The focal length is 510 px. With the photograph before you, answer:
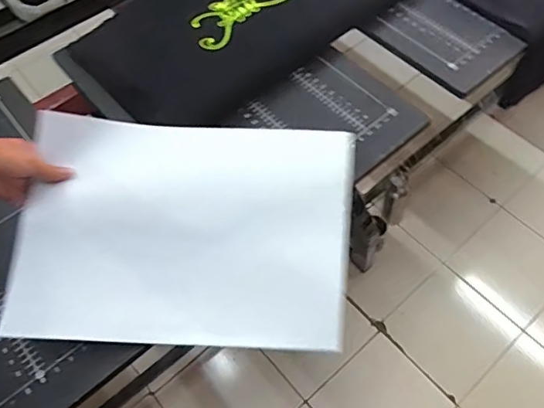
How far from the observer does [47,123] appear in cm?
69.7

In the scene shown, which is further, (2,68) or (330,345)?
(2,68)

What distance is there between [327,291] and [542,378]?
1.146 metres

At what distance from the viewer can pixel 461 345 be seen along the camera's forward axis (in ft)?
5.021

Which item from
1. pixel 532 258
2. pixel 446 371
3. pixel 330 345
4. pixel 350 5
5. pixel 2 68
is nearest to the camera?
pixel 330 345

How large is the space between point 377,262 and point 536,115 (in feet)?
3.084

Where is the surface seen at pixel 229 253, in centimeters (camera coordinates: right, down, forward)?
(-5.7, 6.8, 69.9)

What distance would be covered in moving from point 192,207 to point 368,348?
3.384ft

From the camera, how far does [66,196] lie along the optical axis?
700 mm

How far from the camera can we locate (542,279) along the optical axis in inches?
62.93

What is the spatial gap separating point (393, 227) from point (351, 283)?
0.869ft

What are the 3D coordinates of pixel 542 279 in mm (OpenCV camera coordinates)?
(883, 246, 1598)

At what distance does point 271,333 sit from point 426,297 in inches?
43.37

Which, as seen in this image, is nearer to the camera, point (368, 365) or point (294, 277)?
point (294, 277)

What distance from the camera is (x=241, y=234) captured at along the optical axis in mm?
704

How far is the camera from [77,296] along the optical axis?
2.205 feet

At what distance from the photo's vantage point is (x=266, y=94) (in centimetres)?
90.0

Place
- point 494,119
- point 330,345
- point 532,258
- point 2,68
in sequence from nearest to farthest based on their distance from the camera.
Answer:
point 330,345 < point 2,68 < point 532,258 < point 494,119

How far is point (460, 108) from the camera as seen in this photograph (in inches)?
82.05

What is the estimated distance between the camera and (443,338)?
1.552 meters

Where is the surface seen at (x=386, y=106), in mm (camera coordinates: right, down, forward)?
(197, -168, 857)

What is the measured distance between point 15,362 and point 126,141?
326 mm

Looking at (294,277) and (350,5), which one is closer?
(294,277)
